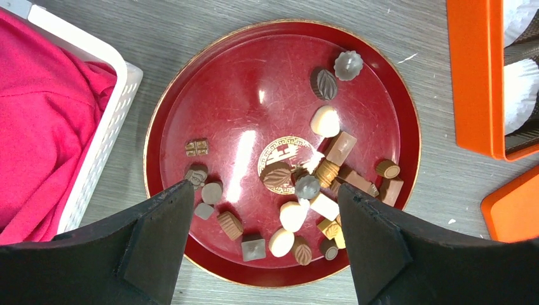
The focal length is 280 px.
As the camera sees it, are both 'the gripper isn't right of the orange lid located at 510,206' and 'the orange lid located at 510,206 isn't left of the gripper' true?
yes
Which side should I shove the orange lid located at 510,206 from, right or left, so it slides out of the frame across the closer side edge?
left
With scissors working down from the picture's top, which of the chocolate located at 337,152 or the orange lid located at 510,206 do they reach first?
the chocolate
